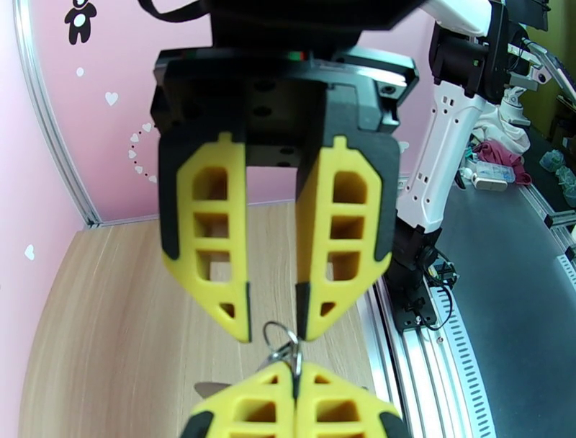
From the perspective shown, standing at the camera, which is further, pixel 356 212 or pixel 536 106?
pixel 536 106

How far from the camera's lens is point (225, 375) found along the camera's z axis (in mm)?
400

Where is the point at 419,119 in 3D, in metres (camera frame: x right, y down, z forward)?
(0.295, -0.252, 0.645)

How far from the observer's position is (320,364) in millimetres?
404

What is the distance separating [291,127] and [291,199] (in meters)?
0.655

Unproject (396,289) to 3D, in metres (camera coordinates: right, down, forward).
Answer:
(0.166, 0.106, 0.472)

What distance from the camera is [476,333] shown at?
403 millimetres

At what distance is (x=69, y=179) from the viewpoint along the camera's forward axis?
0.642 metres

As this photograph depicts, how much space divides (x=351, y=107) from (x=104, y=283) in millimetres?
643

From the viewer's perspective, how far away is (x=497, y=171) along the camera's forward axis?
2.134 ft

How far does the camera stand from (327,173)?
89 mm

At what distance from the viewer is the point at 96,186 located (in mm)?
695

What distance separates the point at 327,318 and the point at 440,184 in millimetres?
313

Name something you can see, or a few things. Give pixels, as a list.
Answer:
- small ring (282,335)

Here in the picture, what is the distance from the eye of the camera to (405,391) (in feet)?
1.171

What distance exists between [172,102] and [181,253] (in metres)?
0.049

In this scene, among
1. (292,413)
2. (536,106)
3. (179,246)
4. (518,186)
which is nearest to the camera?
(292,413)

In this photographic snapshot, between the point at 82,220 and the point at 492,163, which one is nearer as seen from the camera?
the point at 492,163
